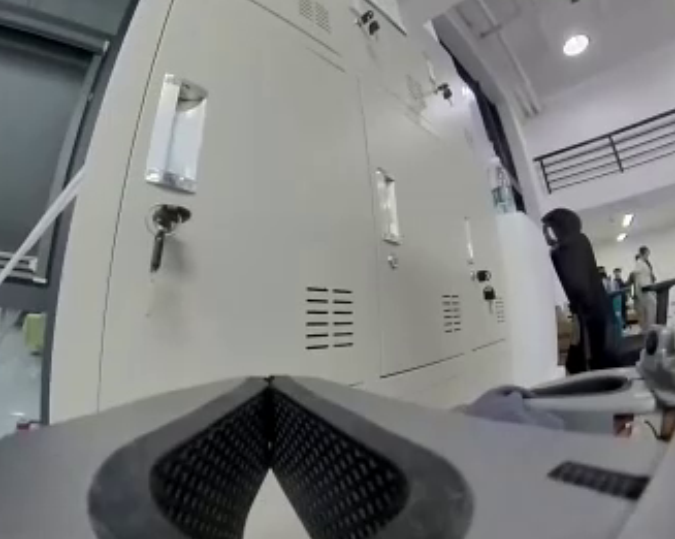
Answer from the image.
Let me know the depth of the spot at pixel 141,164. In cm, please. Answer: 19.0 centimetres
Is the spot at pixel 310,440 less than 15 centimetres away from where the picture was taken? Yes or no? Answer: yes
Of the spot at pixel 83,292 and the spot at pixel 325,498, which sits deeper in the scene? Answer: the spot at pixel 83,292
